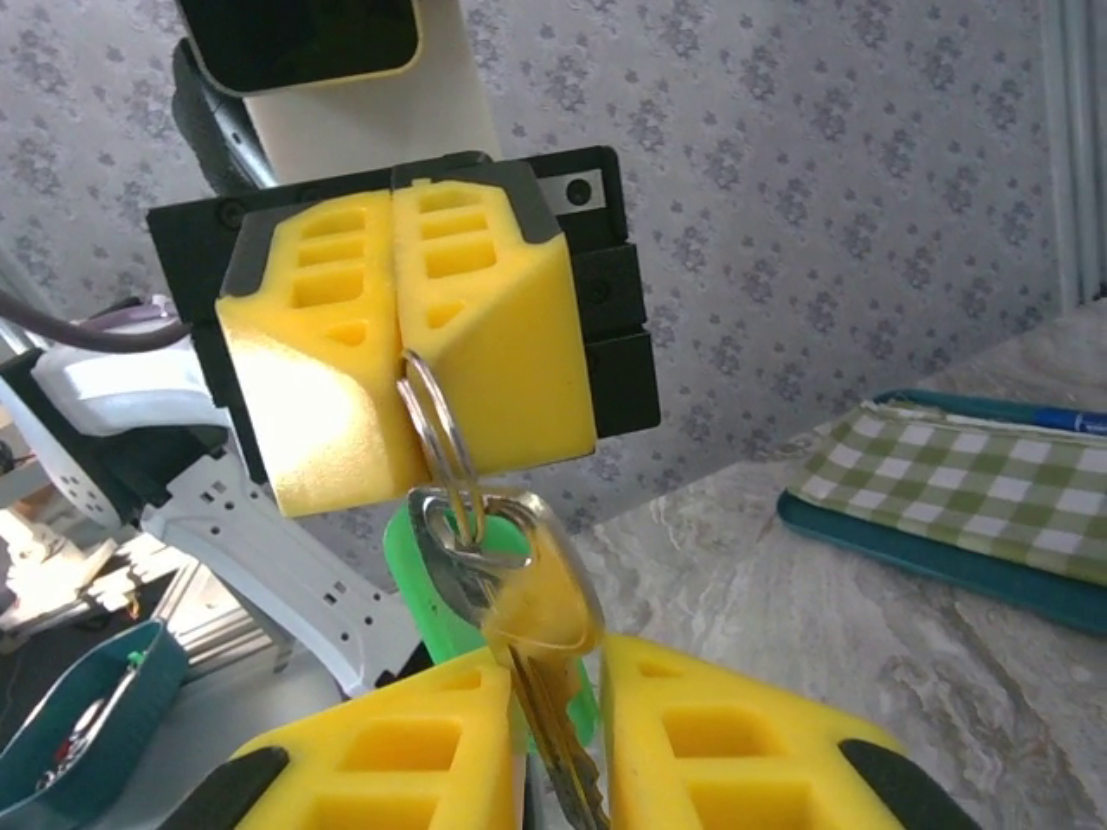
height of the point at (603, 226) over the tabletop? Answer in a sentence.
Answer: It's 40.5 centimetres up.
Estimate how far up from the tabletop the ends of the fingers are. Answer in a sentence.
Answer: I'd estimate 37.3 centimetres.
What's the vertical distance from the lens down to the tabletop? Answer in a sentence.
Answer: It's 44.3 centimetres up.
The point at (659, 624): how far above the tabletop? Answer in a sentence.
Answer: Its height is 0.0 centimetres.
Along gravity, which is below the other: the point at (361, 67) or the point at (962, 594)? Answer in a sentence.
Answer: The point at (962, 594) is lower.
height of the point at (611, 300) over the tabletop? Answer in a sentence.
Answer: It's 39.1 centimetres up.
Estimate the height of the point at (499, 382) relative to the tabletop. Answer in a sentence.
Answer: Its height is 41.2 centimetres.
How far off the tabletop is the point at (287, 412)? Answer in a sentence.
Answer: Its height is 41.9 centimetres.
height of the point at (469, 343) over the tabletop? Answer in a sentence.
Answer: It's 41.9 centimetres up.
